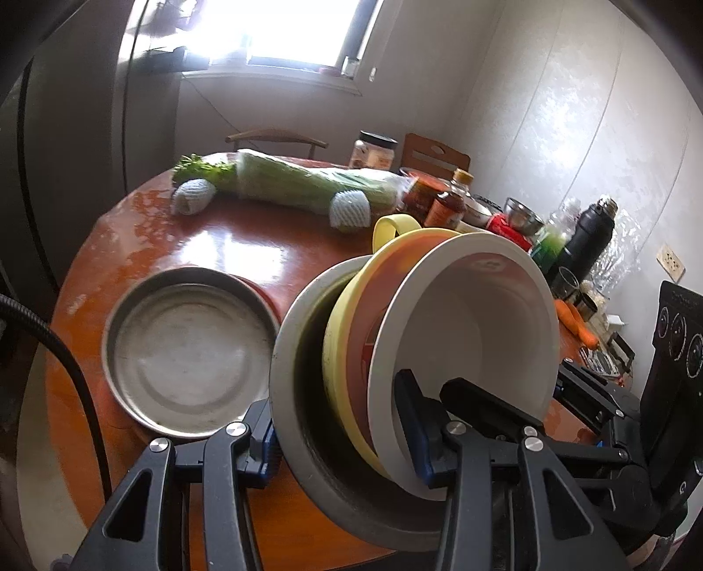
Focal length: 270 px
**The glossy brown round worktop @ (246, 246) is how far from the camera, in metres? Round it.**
around 0.33 metres

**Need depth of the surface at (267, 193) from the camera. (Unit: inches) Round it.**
around 16 inches

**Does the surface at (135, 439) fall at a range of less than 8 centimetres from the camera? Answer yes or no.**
no

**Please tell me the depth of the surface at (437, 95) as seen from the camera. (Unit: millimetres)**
around 1118 millimetres

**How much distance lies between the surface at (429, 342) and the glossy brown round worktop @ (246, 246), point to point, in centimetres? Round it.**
around 28 centimetres

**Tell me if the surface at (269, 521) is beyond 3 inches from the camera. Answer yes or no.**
yes

